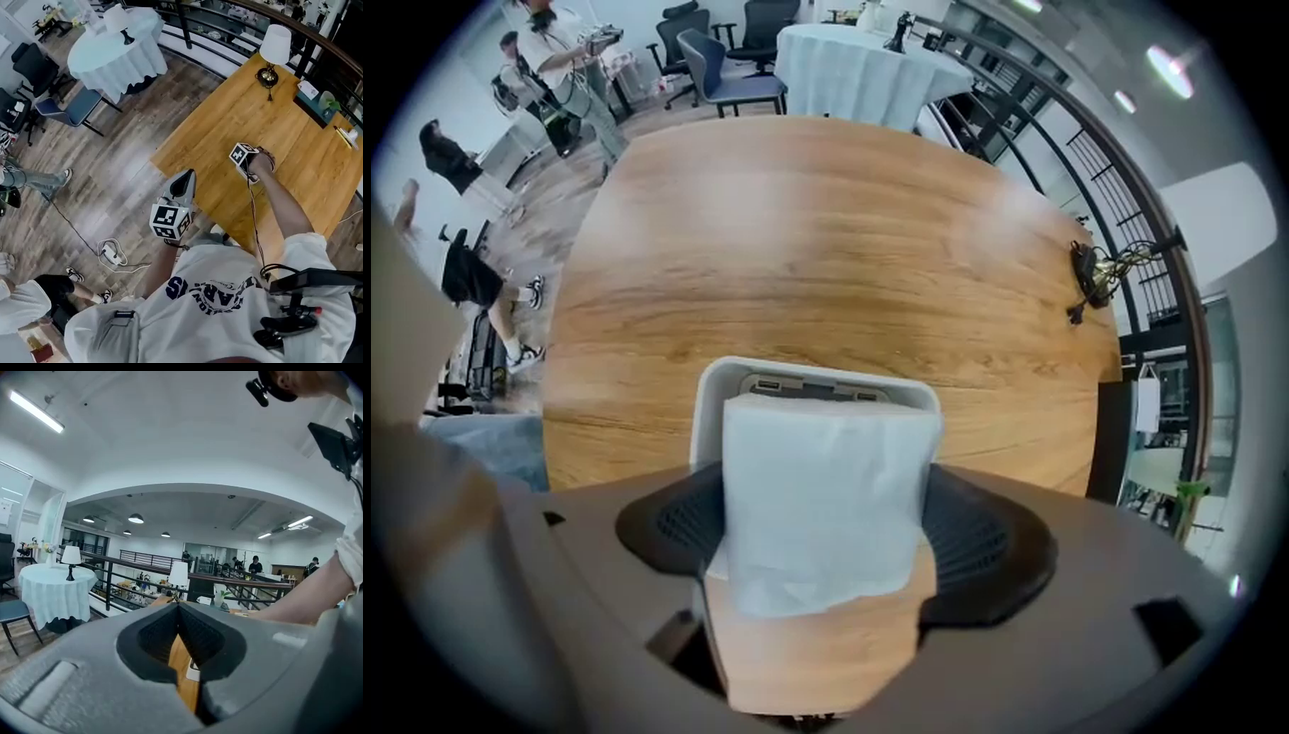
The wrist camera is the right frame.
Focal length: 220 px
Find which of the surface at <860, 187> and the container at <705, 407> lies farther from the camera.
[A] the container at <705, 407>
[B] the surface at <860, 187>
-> [B]
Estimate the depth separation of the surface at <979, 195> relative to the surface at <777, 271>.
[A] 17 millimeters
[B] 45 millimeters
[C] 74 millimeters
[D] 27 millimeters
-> [B]
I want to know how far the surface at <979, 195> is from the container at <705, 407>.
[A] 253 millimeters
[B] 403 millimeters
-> [B]
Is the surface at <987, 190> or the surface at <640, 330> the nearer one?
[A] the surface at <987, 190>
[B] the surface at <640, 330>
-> [B]
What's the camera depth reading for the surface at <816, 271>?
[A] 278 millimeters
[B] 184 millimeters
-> [B]
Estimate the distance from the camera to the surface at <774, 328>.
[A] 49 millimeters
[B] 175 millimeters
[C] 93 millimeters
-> [B]
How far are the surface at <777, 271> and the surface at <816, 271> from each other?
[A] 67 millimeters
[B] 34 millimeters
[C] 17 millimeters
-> [B]
